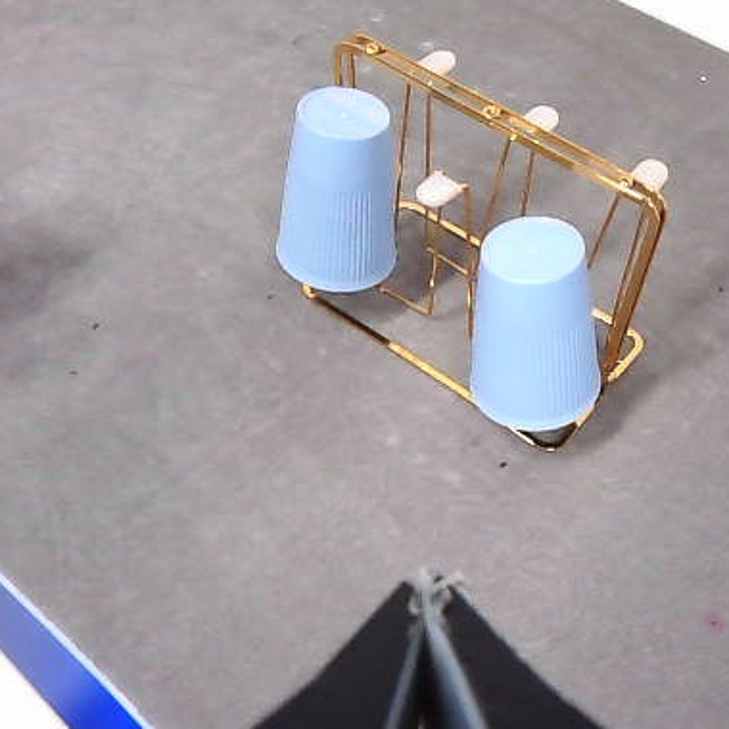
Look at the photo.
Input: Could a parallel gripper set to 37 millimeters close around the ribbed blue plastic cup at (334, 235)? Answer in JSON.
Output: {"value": false}
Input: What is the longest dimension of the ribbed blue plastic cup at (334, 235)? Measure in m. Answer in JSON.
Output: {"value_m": 0.119}
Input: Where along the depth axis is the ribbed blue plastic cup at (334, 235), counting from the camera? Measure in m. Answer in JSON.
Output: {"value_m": 0.523}
